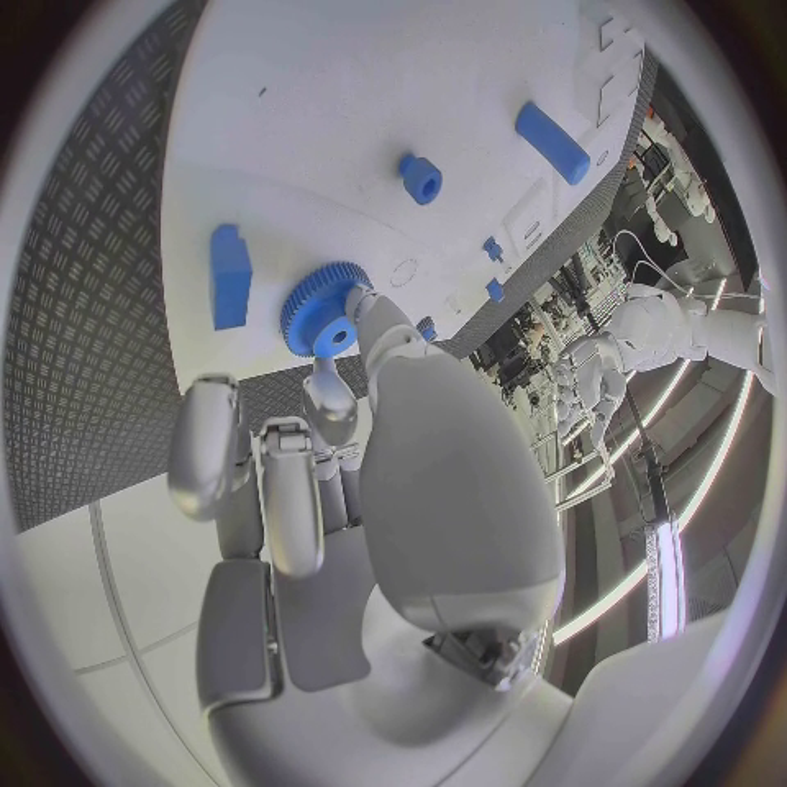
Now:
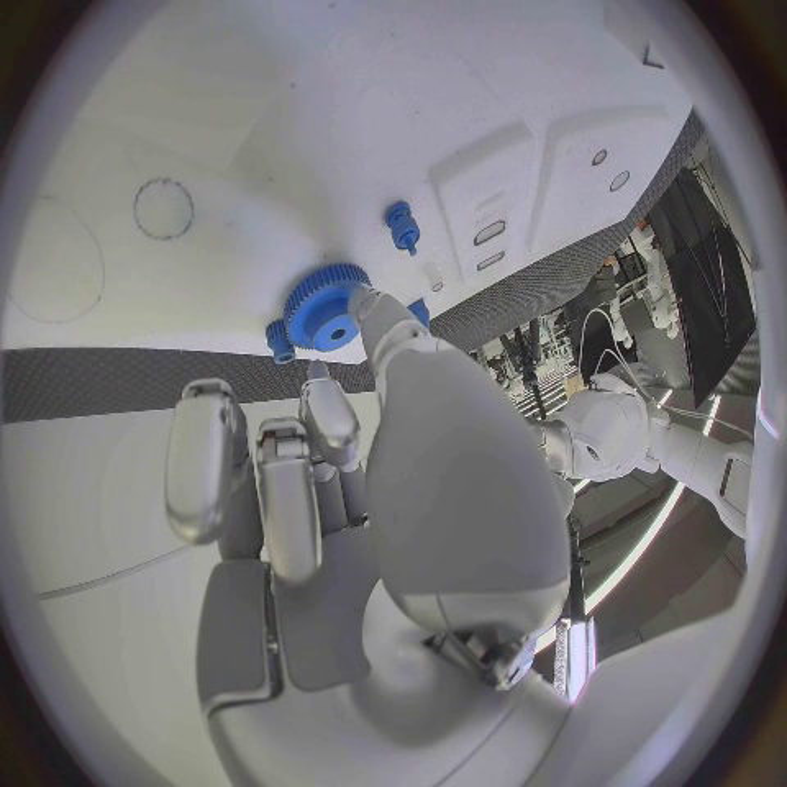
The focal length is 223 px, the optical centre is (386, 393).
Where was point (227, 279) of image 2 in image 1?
[411, 301]
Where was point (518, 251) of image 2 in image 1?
[549, 226]
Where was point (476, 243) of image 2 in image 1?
[525, 238]
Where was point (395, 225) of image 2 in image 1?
[490, 251]
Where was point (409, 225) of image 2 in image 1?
[497, 250]
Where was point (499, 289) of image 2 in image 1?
[540, 251]
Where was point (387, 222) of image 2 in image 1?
[485, 250]
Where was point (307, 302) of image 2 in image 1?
moved
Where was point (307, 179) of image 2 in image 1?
[458, 246]
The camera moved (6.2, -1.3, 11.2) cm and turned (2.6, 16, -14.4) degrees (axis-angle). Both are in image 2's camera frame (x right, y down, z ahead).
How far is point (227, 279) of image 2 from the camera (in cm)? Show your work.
Same point in image 1: (411, 301)
Lens distortion: too large to triangulate
Depth by eye ~ 8.9 cm
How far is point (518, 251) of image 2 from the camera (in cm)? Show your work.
Same point in image 1: (549, 226)
Lens distortion: too large to triangulate
Depth by eye ~ 15.9 cm
